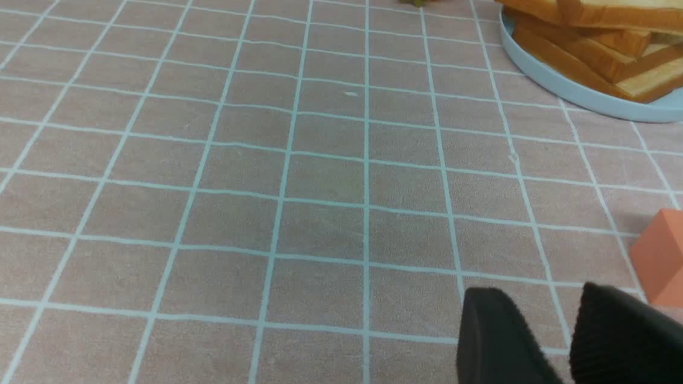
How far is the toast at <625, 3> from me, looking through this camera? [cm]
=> 36.3cm
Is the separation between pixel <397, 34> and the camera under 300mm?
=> No
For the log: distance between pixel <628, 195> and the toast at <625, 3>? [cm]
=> 13.0cm
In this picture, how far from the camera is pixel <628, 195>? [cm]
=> 33.5cm
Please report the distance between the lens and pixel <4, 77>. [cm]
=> 32.9cm
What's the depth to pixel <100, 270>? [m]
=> 0.241m
